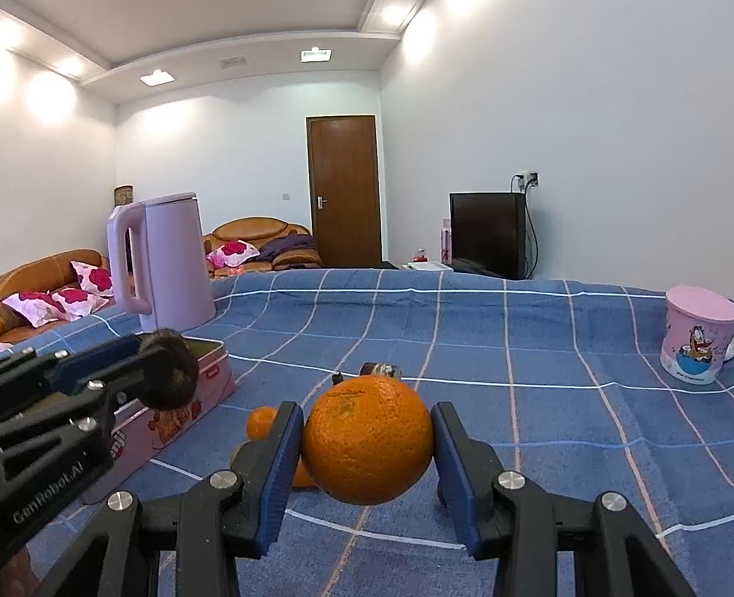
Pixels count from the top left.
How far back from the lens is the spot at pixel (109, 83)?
278.9 centimetres
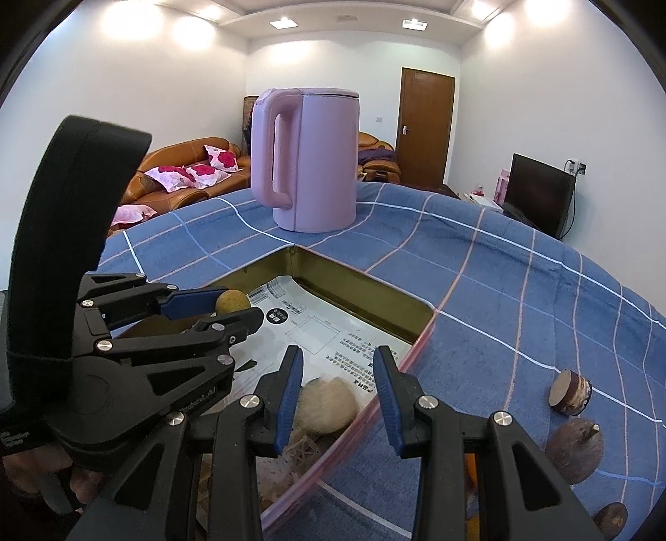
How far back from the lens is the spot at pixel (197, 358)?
9.2 centimetres
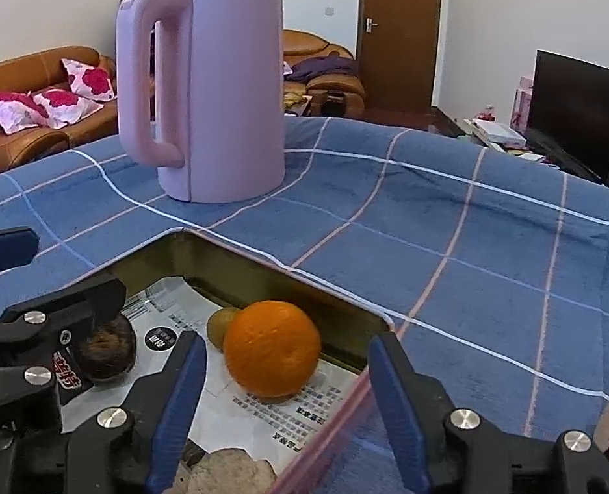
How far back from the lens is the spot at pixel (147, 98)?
28.3 centimetres
